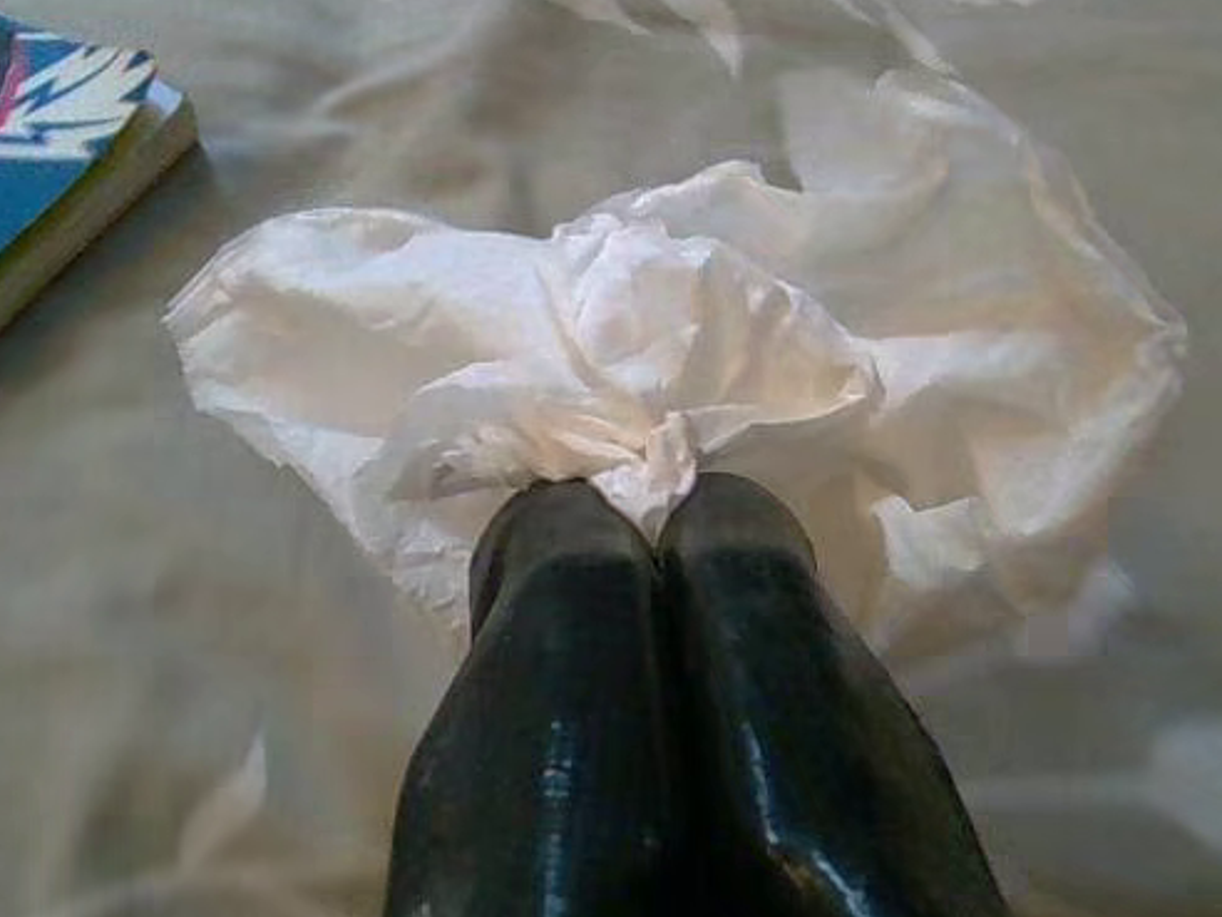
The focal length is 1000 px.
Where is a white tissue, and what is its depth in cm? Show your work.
Pixel: (915, 344)
Endpoints: (332, 507), (1143, 283)
Size in pixels = √((1143 − 332)² + (507 − 283)²) = 841 px
Physical size ≈ 10.0 cm
Distance = focal length × physical size / size in pixels = 1000 × 10.0 / 841 = 11.9 cm
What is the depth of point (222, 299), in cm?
13.7
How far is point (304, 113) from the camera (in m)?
0.235
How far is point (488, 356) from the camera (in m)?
0.114
